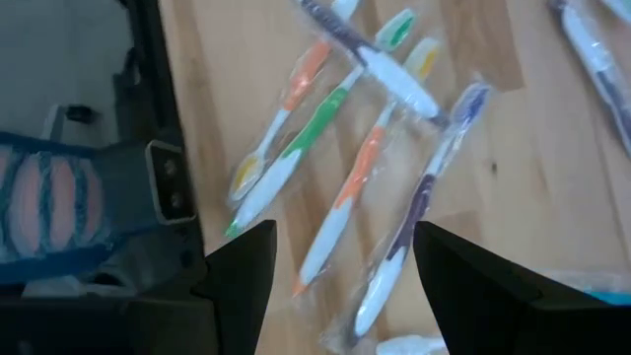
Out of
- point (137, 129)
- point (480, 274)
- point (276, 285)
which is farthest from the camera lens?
point (276, 285)

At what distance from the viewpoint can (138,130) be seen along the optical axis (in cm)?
16.8

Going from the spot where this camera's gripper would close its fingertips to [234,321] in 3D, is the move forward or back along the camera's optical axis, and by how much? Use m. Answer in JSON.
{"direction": "back", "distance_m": 0.041}

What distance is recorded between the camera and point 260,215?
0.676 ft

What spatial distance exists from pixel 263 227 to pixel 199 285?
0.120 ft

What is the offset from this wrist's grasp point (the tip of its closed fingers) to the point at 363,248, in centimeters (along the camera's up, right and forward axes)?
(-2.7, 2.0, 9.8)

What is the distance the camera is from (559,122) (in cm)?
21.6

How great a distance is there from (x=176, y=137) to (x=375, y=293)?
16.0 cm

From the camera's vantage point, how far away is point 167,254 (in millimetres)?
200

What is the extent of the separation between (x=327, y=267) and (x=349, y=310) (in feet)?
0.100

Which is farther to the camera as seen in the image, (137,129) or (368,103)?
(368,103)

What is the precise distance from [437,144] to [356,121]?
5.6 centimetres

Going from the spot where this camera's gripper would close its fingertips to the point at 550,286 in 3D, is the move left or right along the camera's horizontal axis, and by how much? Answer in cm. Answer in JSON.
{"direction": "right", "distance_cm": 3.7}

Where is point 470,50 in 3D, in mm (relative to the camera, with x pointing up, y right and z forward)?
(87, 105, 216)

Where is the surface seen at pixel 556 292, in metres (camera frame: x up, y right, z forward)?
(-0.022, 0.046, 0.061)

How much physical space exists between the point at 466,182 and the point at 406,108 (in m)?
0.063

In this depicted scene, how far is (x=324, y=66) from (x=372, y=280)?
0.142 metres

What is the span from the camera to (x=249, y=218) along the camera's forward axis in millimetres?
202

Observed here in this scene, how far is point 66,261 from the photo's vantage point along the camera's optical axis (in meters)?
0.198

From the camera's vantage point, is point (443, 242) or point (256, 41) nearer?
point (443, 242)

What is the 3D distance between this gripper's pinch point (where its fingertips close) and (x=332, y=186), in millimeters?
100

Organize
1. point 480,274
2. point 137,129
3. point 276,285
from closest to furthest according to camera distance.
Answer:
point 480,274 → point 137,129 → point 276,285

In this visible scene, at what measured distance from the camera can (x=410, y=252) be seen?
20.9 cm

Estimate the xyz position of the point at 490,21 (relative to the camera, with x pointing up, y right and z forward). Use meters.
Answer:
(0.108, 0.120, 0.218)

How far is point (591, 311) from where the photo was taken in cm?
4.5

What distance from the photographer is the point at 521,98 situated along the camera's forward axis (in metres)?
0.216
